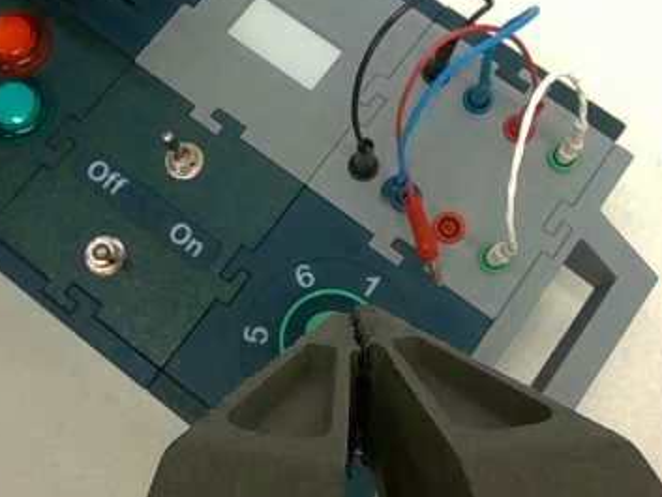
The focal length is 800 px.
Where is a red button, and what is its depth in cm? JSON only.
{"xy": [14, 36], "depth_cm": 35.8}
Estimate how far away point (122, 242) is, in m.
0.343
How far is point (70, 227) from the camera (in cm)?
34.5
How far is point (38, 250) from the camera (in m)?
0.343
